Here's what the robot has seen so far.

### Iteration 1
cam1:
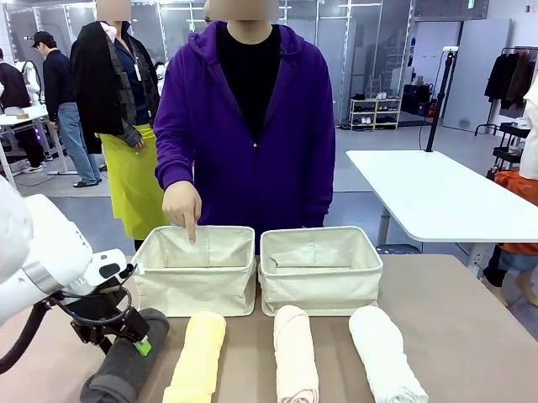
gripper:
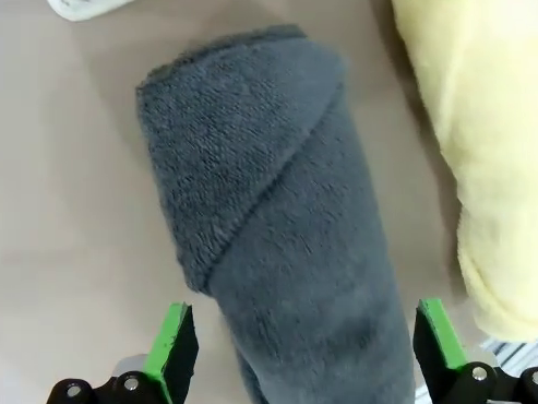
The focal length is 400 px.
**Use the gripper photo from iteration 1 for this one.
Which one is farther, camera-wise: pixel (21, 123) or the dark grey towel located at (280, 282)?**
pixel (21, 123)


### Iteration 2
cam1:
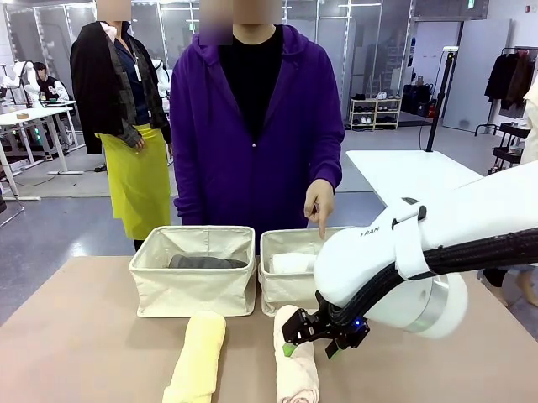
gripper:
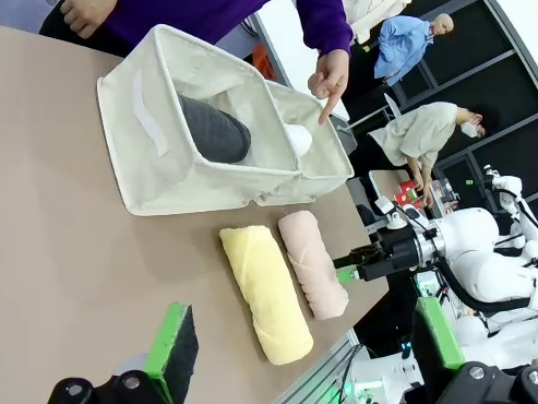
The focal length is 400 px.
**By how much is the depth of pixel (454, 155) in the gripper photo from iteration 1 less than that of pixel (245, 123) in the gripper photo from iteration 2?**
20.4 in

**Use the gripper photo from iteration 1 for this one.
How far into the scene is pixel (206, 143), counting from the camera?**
5.0 in

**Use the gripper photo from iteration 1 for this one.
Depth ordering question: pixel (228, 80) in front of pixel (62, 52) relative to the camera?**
yes

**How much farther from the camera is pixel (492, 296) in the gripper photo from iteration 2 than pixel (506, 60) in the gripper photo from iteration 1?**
18.3 in

